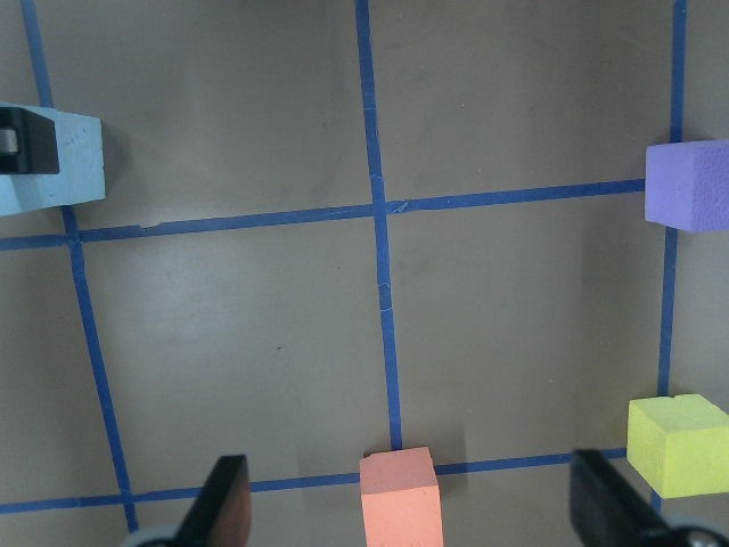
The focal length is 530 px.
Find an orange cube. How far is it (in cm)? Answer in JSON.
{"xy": [401, 495], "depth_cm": 41.3}
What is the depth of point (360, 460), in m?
0.460
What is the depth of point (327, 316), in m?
0.438
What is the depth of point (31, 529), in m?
0.477
